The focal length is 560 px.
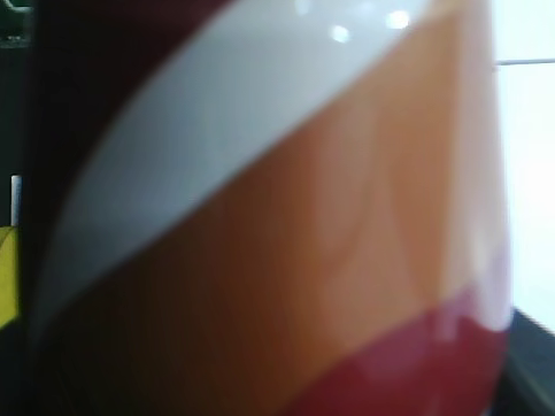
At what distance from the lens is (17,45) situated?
23.3 cm

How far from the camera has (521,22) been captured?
30.3 centimetres

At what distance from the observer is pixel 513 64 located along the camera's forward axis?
1.006ft

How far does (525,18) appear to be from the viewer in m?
0.303

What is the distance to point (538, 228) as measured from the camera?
0.314m

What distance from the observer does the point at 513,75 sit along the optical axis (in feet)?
1.006

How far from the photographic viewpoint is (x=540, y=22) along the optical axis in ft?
0.992

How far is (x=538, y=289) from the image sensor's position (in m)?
0.316

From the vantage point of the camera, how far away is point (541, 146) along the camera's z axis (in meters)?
0.309
